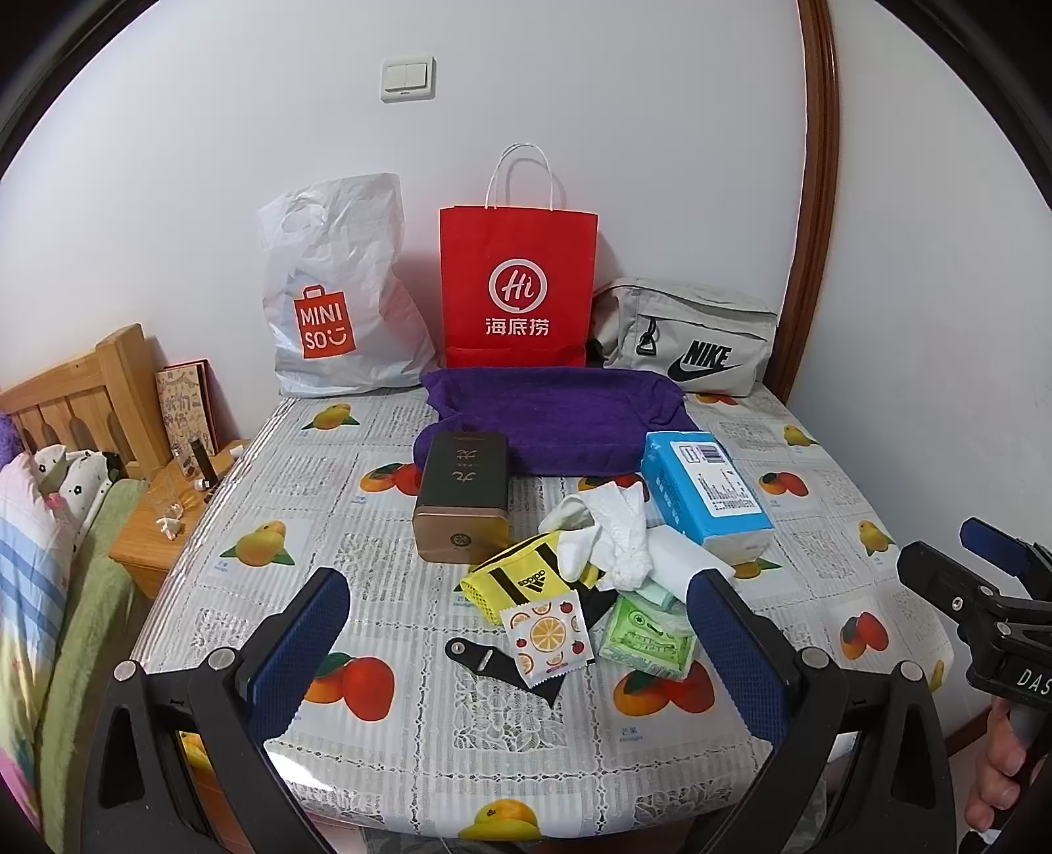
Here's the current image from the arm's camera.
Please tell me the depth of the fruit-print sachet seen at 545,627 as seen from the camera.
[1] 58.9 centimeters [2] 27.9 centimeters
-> 2
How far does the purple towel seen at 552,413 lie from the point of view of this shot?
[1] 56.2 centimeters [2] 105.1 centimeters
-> 1
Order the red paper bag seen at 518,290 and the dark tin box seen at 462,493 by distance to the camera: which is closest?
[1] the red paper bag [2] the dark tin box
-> 2
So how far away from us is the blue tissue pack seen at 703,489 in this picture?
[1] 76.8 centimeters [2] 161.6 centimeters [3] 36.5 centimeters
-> 3
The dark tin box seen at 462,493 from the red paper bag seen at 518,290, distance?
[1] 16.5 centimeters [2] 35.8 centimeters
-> 2
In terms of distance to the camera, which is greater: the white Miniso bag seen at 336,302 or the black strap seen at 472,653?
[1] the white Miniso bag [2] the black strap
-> 1
